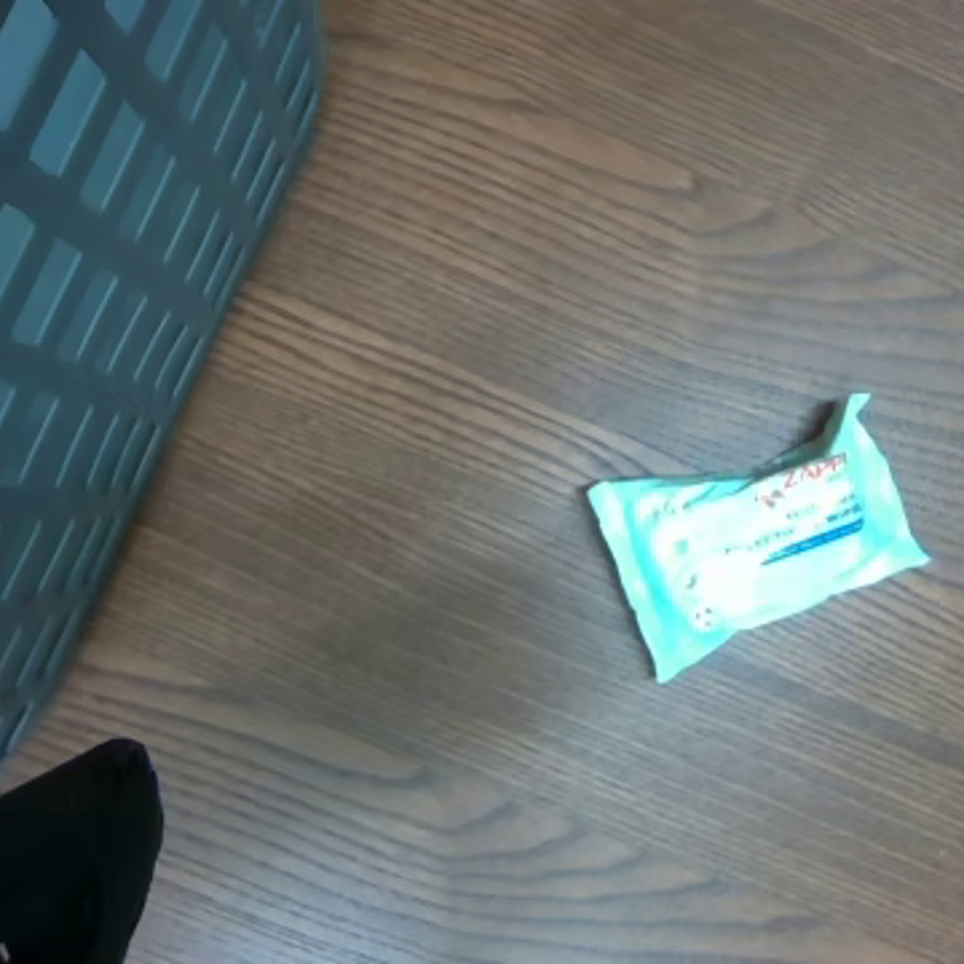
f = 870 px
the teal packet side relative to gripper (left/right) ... Right.
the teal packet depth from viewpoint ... 350 mm.
